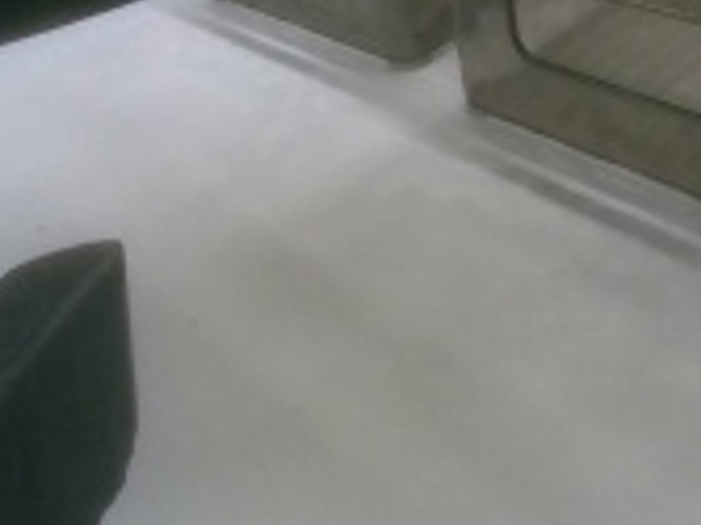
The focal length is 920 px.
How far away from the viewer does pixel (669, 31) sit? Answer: ~34.6cm
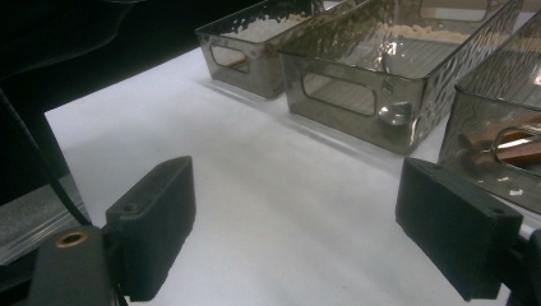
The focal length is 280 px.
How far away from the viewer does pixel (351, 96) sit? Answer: ~33.6cm
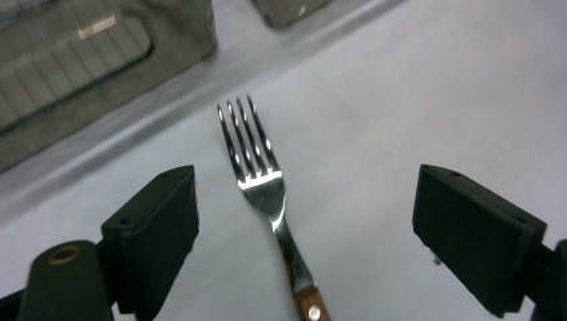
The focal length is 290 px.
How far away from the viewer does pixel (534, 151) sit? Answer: ~18.8cm
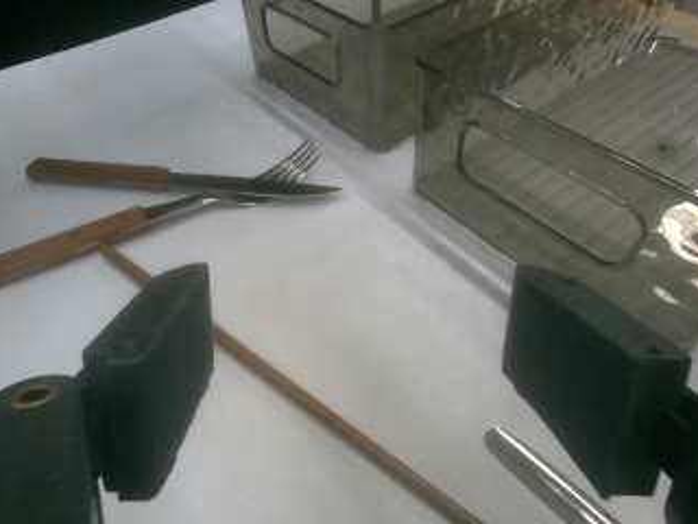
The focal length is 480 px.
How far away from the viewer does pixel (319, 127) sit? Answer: ~31.7cm
